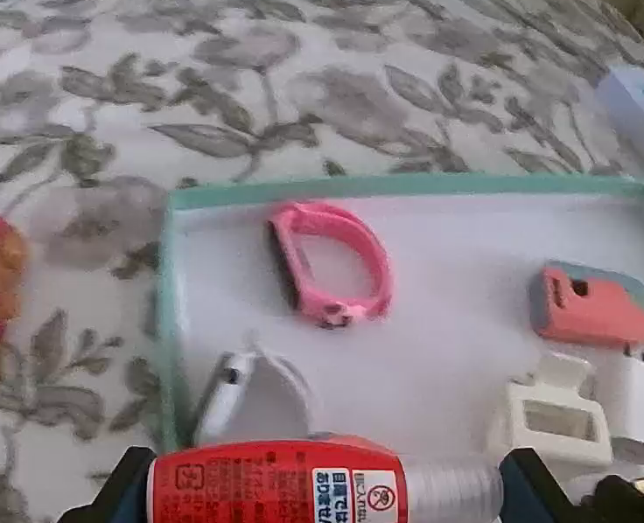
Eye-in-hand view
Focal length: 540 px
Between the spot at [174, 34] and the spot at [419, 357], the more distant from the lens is the spot at [174, 34].
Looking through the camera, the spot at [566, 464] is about 19.6 centimetres away.
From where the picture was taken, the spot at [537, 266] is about 27.7 centimetres away.
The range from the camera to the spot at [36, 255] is 24.4 centimetres.
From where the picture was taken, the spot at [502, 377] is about 24.0 centimetres away.
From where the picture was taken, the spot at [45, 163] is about 27.4 centimetres away.
